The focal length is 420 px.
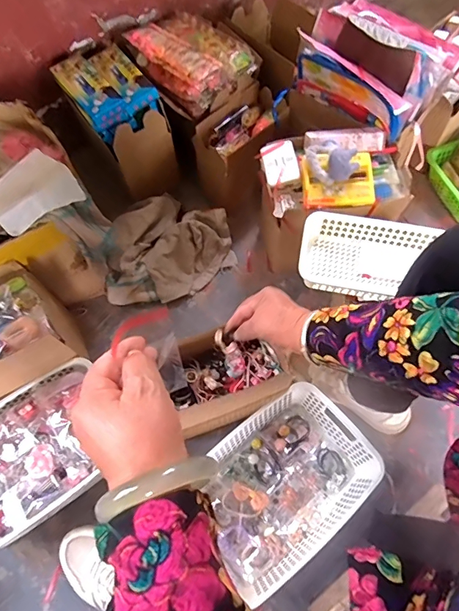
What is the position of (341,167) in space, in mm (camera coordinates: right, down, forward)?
(177, -219, 662)

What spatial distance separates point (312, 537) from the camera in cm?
64.6

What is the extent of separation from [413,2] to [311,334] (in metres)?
1.564

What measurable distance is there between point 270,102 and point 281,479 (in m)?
0.774

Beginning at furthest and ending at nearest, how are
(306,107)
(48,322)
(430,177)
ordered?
(430,177) → (306,107) → (48,322)

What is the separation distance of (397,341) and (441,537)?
15.1 centimetres

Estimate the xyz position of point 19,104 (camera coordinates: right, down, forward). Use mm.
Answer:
(-385, -369, 767)

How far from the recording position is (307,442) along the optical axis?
0.735 m

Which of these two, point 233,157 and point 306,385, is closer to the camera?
point 306,385

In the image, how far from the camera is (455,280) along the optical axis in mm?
407

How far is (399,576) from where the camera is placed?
0.365m

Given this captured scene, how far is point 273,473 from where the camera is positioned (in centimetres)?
70.7

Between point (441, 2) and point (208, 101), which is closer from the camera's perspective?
point (208, 101)

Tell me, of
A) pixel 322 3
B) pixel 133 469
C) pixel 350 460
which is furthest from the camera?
pixel 322 3

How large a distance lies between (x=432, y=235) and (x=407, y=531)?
47.8 centimetres

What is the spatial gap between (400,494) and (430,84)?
2.416 ft

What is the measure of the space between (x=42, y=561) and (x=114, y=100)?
2.644 ft

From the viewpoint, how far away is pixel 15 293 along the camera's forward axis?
659 millimetres

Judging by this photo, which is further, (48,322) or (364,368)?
(48,322)

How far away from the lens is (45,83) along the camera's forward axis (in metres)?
0.915

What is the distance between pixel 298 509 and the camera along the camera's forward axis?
672 millimetres

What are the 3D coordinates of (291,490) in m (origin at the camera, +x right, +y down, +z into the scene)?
(0.104, 0.312, 0.706)

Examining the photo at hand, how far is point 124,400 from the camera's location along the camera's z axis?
256 millimetres
